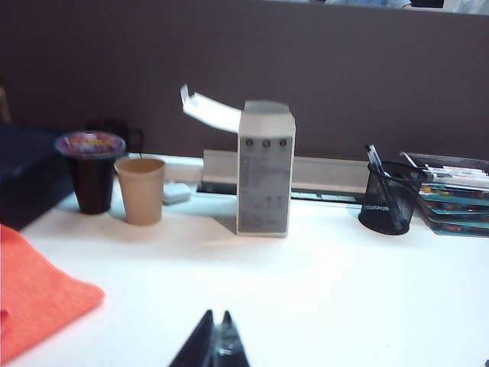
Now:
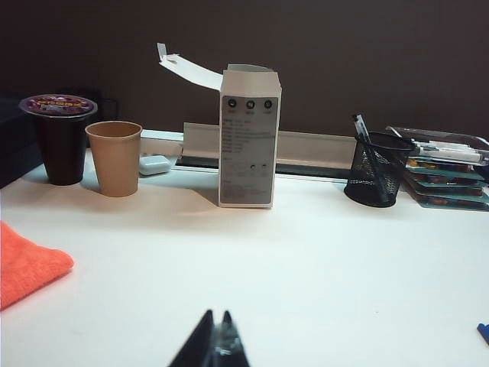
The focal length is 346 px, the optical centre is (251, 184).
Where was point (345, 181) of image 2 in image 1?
[360, 207]
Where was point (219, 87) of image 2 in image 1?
[237, 129]
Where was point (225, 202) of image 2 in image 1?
[242, 231]
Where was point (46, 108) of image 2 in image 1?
[79, 146]
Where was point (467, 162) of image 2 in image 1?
[481, 188]
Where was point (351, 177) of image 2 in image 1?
[366, 202]
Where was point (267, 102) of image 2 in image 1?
[282, 141]
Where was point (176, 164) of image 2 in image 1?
[196, 190]
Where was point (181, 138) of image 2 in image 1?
[201, 164]
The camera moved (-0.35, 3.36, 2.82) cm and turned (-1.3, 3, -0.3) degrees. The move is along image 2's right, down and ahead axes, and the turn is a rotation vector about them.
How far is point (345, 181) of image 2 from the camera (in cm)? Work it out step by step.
Match in image 1: (360, 207)
Lens distortion: small
Without the rotation = (360, 207) rotated by (1.3, -3, 0.3) degrees = (340, 199)
Disparity in y = 199 − 181 = 18 px
Pixels from centre = 199 − 184 = 15 px
Depth = (focal length × move down − pixels from centre × move ahead) ÷ disparity = (346 × 3.36 − 15 × 2.82) ÷ 18 = (1162.56 − 42.3) ÷ 18 = 1120.26 ÷ 18 = 62.2 cm
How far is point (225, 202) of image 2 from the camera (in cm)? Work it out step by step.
Match in image 1: (242, 231)
Lens distortion: small
Without the rotation = (242, 231) rotated by (1.3, -3, 0.3) degrees = (224, 223)
Disparity in y = 223 − 202 = 21 px
Pixels from centre = 223 − 184 = 39 px
Depth = (focal length × move down − pixels from centre × move ahead) ÷ disparity = (346 × 3.36 − 39 × 2.82) ÷ 21 = (1162.56 − 109.98) ÷ 21 = 1052.58 ÷ 21 = 50.1 cm
